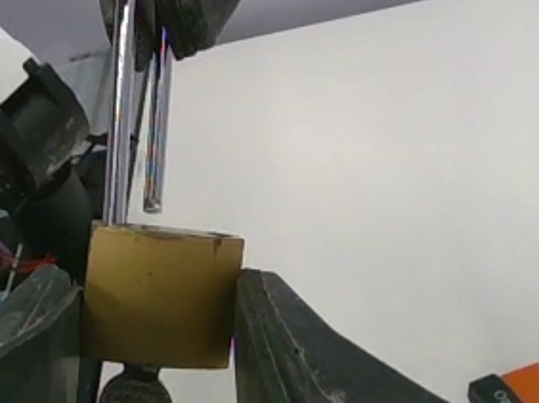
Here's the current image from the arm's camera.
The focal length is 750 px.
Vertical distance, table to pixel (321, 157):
0 centimetres
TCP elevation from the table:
29 centimetres
